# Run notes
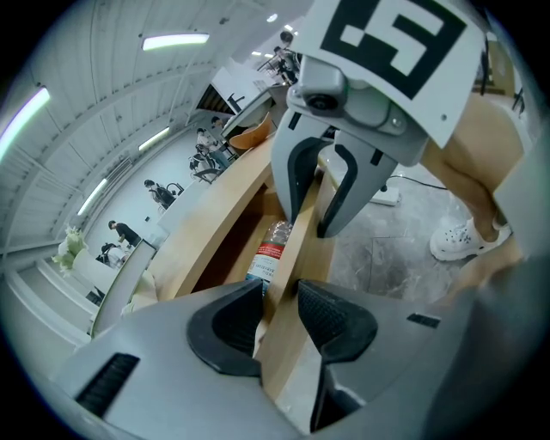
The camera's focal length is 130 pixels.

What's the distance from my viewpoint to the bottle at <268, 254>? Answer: 137 mm
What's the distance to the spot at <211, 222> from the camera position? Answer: 186 mm
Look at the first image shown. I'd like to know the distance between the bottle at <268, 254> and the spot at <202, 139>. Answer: 4185 mm
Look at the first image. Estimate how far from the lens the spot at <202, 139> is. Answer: 2975 mm
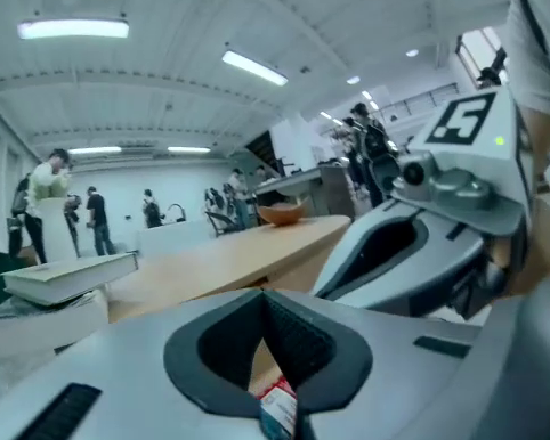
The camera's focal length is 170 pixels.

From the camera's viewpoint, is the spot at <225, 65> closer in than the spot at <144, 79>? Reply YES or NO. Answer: NO
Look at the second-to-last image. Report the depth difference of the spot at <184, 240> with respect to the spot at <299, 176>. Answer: 102 mm
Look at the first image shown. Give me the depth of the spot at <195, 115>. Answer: 3686 mm
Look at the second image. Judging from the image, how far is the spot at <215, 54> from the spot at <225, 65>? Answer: 306 mm
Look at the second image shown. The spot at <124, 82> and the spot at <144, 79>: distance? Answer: 306 mm
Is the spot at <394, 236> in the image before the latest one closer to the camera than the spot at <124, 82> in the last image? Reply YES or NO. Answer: YES
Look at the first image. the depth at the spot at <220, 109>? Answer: 3884 mm
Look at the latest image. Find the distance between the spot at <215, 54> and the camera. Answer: 1767 mm
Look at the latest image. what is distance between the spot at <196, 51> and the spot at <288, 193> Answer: 2415 mm
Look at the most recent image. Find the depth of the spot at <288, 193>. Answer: 1582 mm
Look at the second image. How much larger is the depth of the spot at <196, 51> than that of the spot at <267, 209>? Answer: 924 mm
